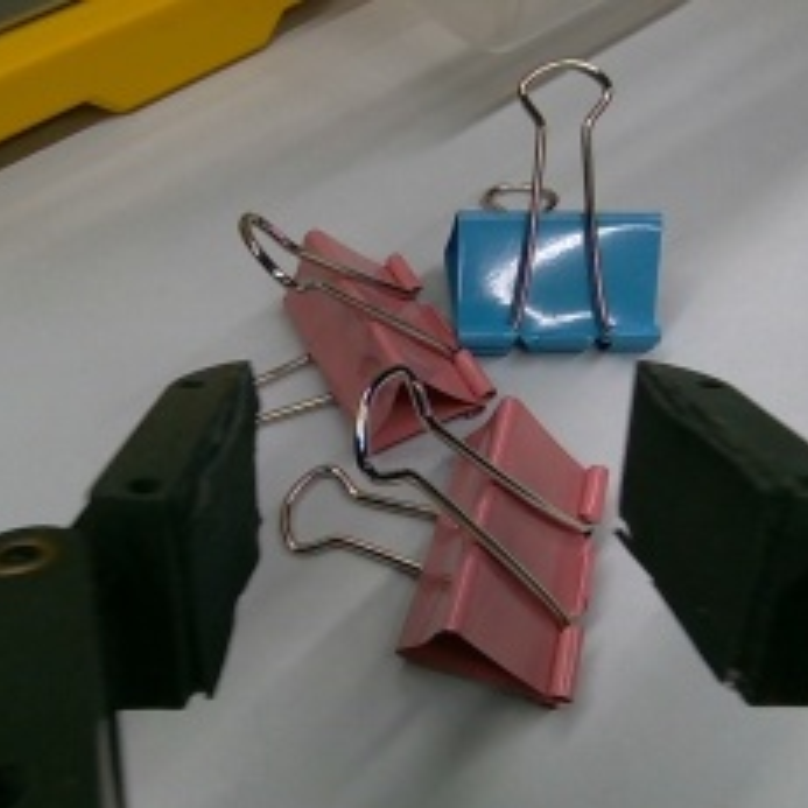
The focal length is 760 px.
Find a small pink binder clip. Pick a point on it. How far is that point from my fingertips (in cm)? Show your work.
Where the fingertips would meet: pixel (456, 470), depth ~ 11.4 cm
Small pink binder clip: pixel (491, 631), depth ~ 11.0 cm
Forward = object depth - fingertip depth = 11.0 - 11.4 = -0.4 cm
Right of the fingertips ~ 0.5 cm
Down from the fingertips ~ 2.3 cm
Total distance = sqrt(forward**2 + right**2 + down**2) = sqrt((-0.4)**2 + 0.5**2 + 2.3**2) = 2.4 cm
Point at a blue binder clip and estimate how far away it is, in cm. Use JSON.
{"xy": [554, 271], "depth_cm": 15.2}
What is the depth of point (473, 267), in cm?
15.1
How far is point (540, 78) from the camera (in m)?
0.209
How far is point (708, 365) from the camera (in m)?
0.157
